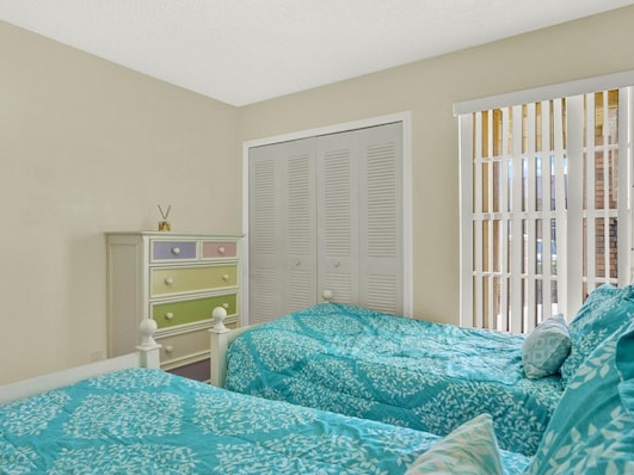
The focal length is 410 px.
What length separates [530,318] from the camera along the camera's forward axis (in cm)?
261

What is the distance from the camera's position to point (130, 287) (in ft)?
9.21

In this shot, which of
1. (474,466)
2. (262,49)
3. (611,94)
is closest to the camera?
(474,466)

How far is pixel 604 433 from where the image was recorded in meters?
0.54

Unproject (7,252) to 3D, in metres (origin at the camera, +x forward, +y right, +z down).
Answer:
(2.45, -1.83, 0.09)

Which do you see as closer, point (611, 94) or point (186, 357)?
point (611, 94)

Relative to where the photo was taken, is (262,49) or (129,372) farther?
(262,49)

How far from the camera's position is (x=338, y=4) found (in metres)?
2.28

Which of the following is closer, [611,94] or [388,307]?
[611,94]

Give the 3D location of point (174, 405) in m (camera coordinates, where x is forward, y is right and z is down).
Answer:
(1.36, -0.47, 0.56)

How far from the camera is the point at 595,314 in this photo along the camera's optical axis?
5.10 feet

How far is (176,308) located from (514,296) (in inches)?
90.8

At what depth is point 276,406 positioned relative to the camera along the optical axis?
137 cm

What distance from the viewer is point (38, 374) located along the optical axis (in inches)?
100

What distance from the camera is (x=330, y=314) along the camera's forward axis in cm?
291

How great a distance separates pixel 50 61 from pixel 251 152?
1.71 metres

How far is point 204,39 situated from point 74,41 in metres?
0.86

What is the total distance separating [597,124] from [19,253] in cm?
354

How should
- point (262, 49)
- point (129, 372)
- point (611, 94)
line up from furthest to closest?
point (262, 49) → point (611, 94) → point (129, 372)

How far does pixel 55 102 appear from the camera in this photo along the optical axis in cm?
270

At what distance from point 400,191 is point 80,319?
7.99 feet

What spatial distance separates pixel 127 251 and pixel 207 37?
1.51 metres

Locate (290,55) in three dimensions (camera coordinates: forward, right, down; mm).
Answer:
(2913, -185, -1282)
